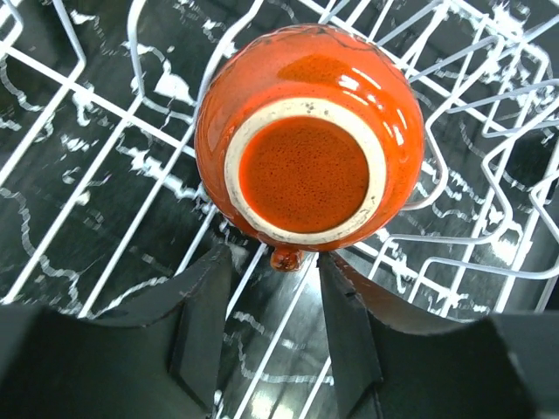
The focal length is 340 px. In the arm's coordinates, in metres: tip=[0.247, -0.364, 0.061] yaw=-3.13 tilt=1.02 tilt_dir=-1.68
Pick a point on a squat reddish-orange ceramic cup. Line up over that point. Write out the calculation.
Squat reddish-orange ceramic cup: pixel (309, 128)
Going straight down, the gripper lands at: (276, 256)
Error right in the picture: about -0.003 m
Error up in the picture: about 0.036 m
Picture right, in the arm's axes = (cos(yaw), sin(yaw)) = (cos(-3.13), sin(-3.13)) = (-1.000, -0.012)
Picture up, in the arm's axes = (-sin(yaw), cos(yaw)) = (0.012, -1.000)
Move = error right * picture right + error up * picture up = -0.003 * (-1.000, -0.012) + 0.036 * (0.012, -1.000) = (0.003, -0.036) m
Goal = tip + move = (0.247, -0.364) + (0.003, -0.036) = (0.250, -0.400) m
Distance to move = sqrt(0.003^2 + (-0.036)^2) = 0.036 m
Lined up to begin with (within 0.02 m)? 0.036 >= 0.02, so no
